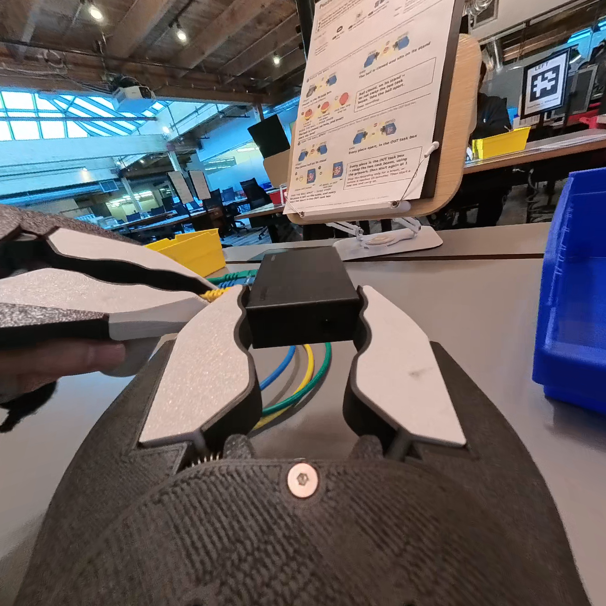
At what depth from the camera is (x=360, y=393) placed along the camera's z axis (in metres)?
0.072

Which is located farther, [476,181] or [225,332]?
[476,181]

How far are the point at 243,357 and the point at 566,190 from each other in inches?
13.35

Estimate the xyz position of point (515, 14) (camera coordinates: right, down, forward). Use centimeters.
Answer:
(390.3, -530.8, 467.5)

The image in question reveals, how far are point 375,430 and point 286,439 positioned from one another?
0.480 feet

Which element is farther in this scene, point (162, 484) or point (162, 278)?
point (162, 278)

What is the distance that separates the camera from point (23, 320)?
3.75 inches

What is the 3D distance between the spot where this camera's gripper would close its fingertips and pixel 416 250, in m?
0.410

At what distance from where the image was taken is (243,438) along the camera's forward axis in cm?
6.0

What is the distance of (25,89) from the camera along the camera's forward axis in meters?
3.648

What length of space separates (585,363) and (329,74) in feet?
1.944

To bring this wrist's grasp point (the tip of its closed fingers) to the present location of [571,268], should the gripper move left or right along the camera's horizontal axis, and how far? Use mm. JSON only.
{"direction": "right", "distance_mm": 321}

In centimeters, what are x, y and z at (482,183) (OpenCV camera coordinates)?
(95.8, -63.8, 135.7)

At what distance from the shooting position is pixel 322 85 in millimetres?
495

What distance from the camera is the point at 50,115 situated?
4.801 metres

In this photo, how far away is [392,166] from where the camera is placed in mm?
397

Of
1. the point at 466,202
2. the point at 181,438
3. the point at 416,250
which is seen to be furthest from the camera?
the point at 466,202

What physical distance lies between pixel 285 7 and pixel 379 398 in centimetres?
651.3

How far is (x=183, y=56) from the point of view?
476.1 cm

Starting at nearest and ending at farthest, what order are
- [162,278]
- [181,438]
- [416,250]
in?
1. [181,438]
2. [162,278]
3. [416,250]

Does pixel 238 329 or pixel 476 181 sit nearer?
pixel 238 329

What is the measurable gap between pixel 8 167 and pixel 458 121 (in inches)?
298.60

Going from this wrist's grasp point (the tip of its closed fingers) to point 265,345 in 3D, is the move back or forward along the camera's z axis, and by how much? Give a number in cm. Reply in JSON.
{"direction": "back", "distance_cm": 1.9}

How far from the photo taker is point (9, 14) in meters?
3.064

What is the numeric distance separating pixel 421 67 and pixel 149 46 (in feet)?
20.668

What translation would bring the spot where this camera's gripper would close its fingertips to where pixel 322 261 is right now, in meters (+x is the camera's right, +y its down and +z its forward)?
(0.012, -0.018, 0.011)

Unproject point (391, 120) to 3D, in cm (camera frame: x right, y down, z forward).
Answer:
(13.9, -28.6, 40.0)
